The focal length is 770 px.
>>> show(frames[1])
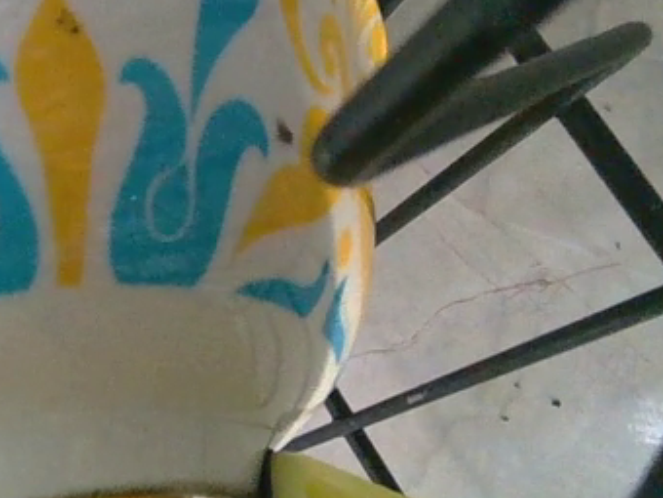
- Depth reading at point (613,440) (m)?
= 0.140
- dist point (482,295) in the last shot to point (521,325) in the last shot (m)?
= 0.009
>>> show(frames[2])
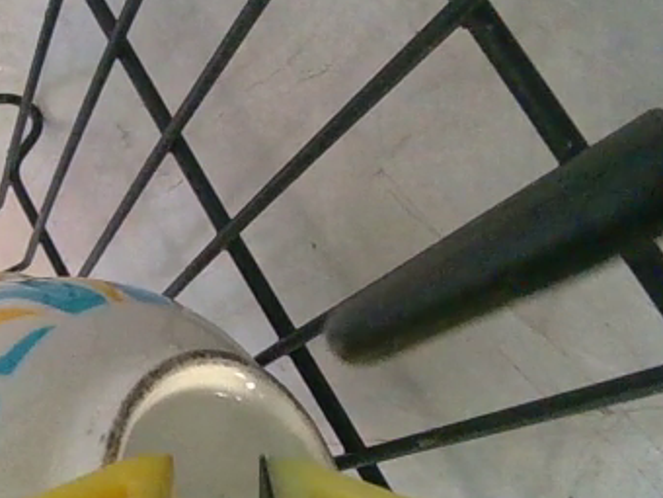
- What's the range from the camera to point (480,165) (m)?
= 0.138
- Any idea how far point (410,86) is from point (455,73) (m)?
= 0.010
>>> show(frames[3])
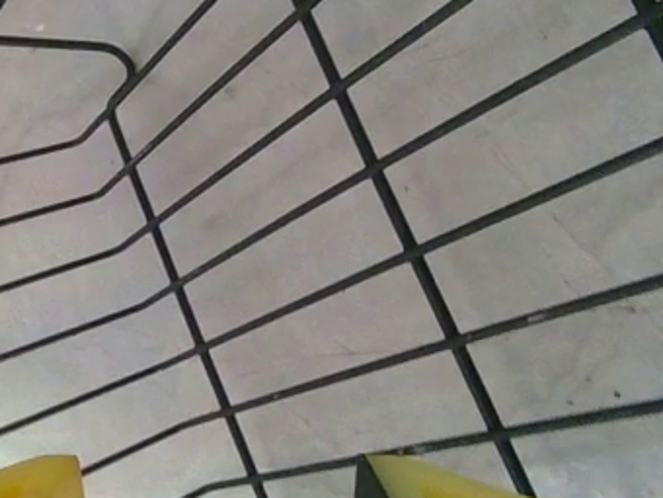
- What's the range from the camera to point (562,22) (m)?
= 0.200
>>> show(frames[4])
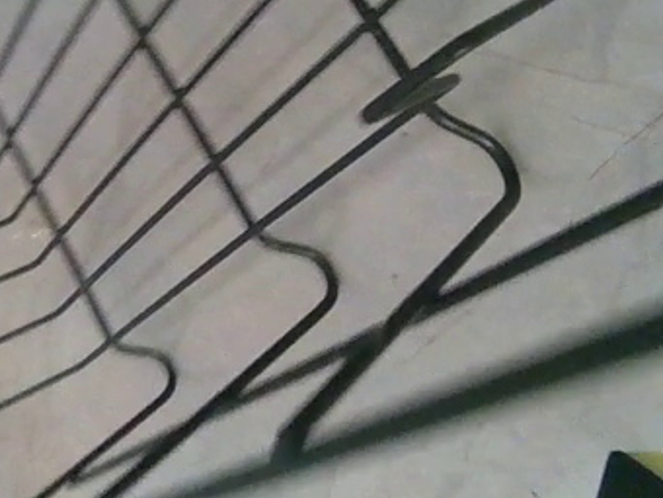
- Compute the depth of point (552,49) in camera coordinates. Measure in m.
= 0.199
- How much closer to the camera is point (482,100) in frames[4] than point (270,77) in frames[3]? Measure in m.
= 0.052
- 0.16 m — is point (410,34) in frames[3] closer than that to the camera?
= Nope.
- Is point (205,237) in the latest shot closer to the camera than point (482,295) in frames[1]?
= Nope.
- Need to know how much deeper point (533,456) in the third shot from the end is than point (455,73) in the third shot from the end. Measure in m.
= 0.021
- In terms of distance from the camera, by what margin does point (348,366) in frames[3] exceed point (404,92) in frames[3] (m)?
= 0.040
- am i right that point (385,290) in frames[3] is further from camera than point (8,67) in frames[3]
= Nope.
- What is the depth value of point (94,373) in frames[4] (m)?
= 0.378
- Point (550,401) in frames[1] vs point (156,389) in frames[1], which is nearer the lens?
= point (156,389) in frames[1]
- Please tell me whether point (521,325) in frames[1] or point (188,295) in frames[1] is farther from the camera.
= point (521,325) in frames[1]
